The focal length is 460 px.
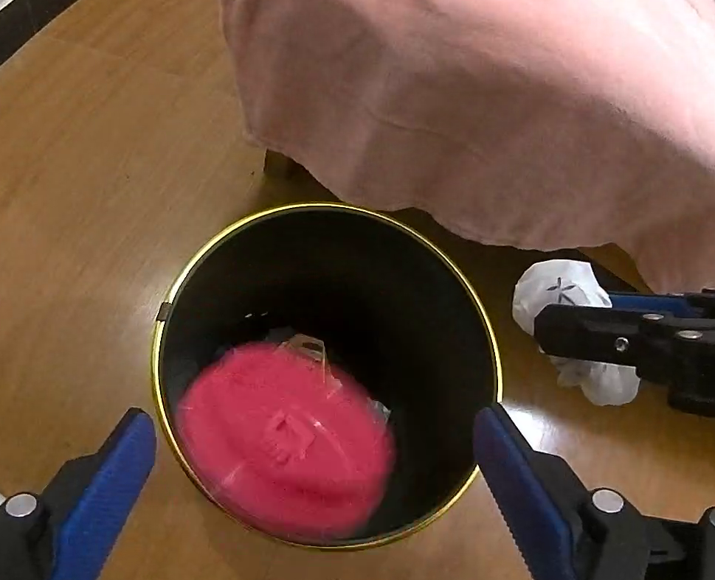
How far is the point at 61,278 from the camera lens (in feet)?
1.571

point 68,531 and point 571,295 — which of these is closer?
point 68,531

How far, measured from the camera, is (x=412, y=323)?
1.372 ft

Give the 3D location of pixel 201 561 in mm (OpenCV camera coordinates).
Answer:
(-167, 305, 419)

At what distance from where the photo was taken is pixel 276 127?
41.8cm

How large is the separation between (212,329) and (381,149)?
0.693 ft

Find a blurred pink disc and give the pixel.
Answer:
(286, 446)

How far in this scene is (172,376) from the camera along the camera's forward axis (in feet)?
0.907

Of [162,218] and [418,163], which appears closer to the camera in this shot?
[418,163]

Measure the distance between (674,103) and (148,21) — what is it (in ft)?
2.779

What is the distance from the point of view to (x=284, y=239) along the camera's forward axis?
35.2cm

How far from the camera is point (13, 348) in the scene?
0.428 meters

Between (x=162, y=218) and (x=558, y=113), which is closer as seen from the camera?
(x=558, y=113)

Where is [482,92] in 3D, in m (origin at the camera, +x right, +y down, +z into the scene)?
(0.091, -0.137, 0.289)

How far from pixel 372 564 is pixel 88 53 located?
0.917 m

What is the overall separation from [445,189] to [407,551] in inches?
16.65

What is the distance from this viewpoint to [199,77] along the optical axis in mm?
658

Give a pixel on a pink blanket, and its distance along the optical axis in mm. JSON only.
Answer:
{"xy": [493, 49], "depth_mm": 265}

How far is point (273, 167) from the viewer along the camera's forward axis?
608 mm
